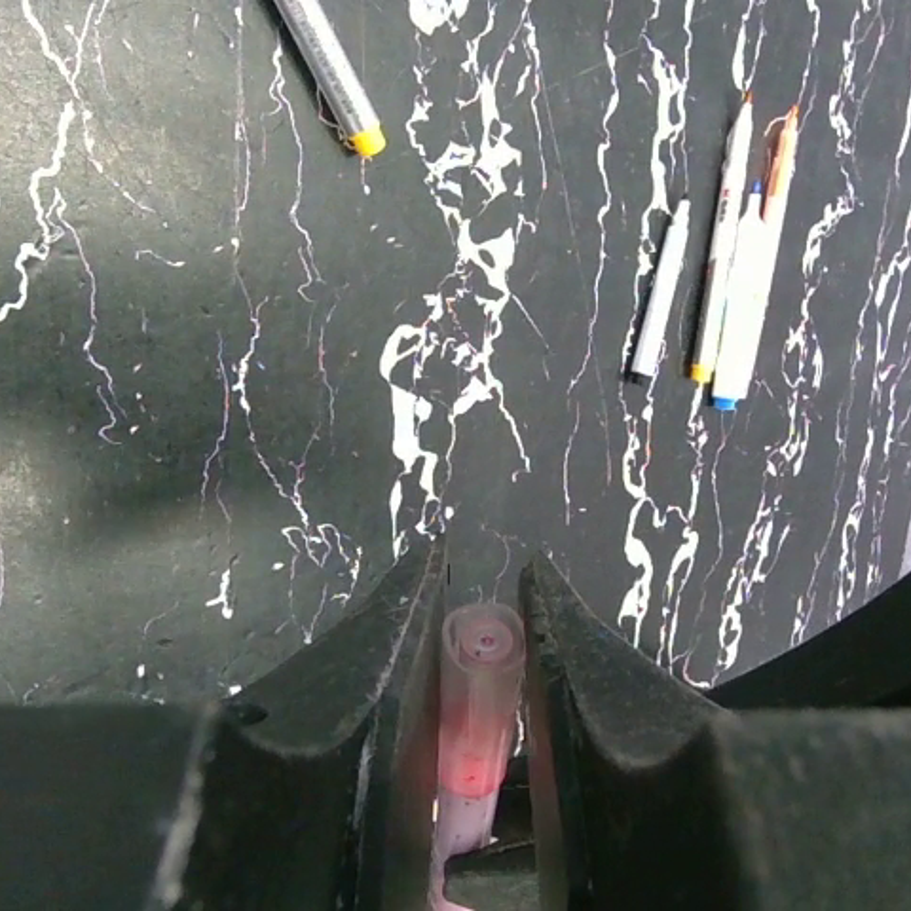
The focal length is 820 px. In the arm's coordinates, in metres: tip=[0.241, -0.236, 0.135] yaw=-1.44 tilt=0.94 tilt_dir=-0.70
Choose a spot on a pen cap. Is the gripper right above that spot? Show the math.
Pen cap: pixel (481, 634)
Where the gripper would land: (183, 439)
Error right in the picture ≈ -0.018 m, ignoring height (the point only appears right of the landing spot because of the viewpoint)
Error up in the picture ≈ 0.000 m
Picture right, in the arm's axes = (cos(yaw), sin(yaw)) = (cos(-1.44), sin(-1.44)) = (0.130, -0.991)
Picture up, in the arm's axes = (-sin(yaw), cos(yaw)) = (0.991, 0.130)
Move = error right × picture right + error up × picture up = -0.018 × (0.130, -0.991) + 0.000 × (0.991, 0.130) = (-0.002, 0.018) m
New position = tip + move = (0.241, -0.236) + (-0.002, 0.018) = (0.239, -0.218) m
Distance to move = √((-0.002)² + 0.018²) = 0.018 m
Lined up (within 0.02 m)? 0.018 < 0.02, so yes
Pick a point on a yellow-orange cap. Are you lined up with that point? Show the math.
Yellow-orange cap: pixel (369, 143)
Where the gripper would land: (183, 439)
Error right in the picture ≈ 0.062 m
Error up in the picture ≈ 0.081 m
Picture right, in the arm's axes = (cos(yaw), sin(yaw)) = (cos(-1.44), sin(-1.44)) = (0.130, -0.991)
Picture up, in the arm's axes = (-sin(yaw), cos(yaw)) = (0.991, 0.130)
Move = error right × picture right + error up × picture up = 0.062 × (0.130, -0.991) + 0.081 × (0.991, 0.130) = (0.088, -0.051) m
New position = tip + move = (0.241, -0.236) + (0.088, -0.051) = (0.329, -0.287) m
Distance to move = √(0.088² + (-0.051)²) = 0.102 m
Lined up (within 0.02 m)? 0.102 ≥ 0.02, so no
